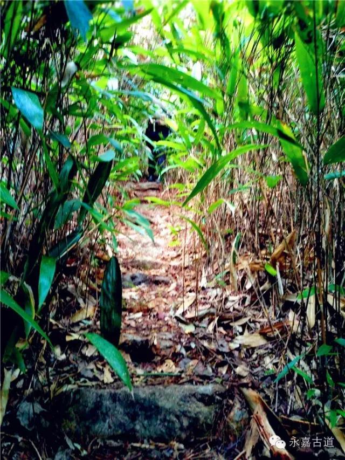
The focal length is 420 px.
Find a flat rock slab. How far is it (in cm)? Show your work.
Location: (141, 412)
Endpoints: (59, 417), (220, 407)
Size in the image = √((220 - 59)² + (417 - 407)²) = 161 px
True size ≈ 52.4 cm
Depth = focal length · true size / size in the image = 420 · 52.4 / 161 = 136.7 cm
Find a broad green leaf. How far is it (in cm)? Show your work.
Location: (177, 78)
Endpoints: (128, 66), (221, 96)
Size in the image = √((221 - 128)² + (96 - 66)²) = 98 px
True size ≈ 28.8 cm
Depth = focal length · true size / size in the image = 420 · 28.8 / 98 = 123.4 cm
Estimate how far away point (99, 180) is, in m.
1.268
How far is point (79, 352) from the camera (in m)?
1.520
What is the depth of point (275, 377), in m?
1.462
